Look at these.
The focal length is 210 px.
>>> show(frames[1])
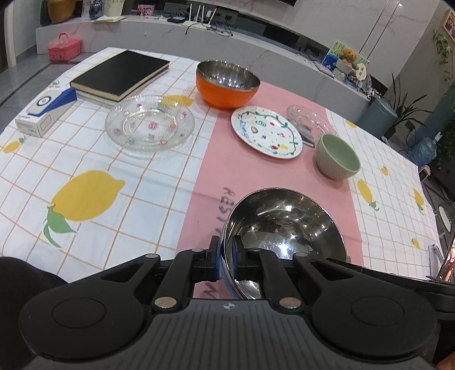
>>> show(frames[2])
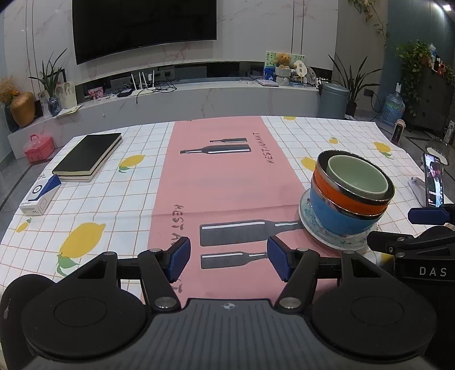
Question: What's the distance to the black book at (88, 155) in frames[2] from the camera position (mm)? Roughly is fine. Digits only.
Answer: 469

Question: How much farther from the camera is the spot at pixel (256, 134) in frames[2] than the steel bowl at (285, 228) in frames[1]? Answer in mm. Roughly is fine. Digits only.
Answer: 375

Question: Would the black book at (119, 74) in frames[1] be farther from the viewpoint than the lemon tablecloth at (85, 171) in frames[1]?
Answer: yes

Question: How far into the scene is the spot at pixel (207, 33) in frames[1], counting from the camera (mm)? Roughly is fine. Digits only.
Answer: 1154

